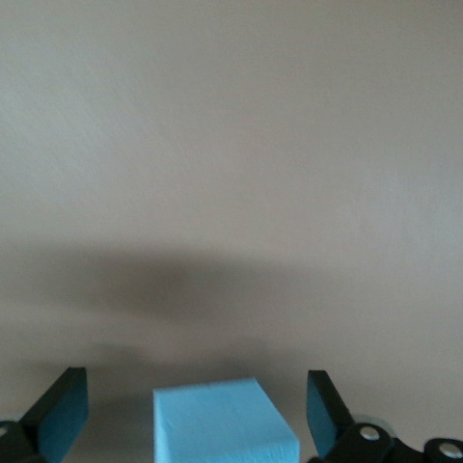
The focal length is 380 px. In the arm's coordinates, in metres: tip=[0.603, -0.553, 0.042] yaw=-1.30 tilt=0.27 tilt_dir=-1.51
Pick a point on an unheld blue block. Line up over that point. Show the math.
Unheld blue block: pixel (225, 422)
Where the gripper would land: (185, 346)
Error right in the picture ≈ 0.008 m
Error up in the picture ≈ -0.014 m
Picture right, in the arm's axes = (cos(yaw), sin(yaw)) = (cos(-1.30), sin(-1.30)) = (0.267, -0.964)
Picture up, in the arm's axes = (-sin(yaw), cos(yaw)) = (0.964, 0.267)
Move = error right × picture right + error up × picture up = 0.008 × (0.267, -0.964) + (-0.014) × (0.964, 0.267) = (-0.011, -0.011) m
New position = tip + move = (0.603, -0.553) + (-0.011, -0.011) = (0.592, -0.564) m
Distance to move = √((-0.011)² + (-0.011)²) = 0.016 m
Lined up before moving (within 0.02 m)? 0.016 < 0.02, so yes
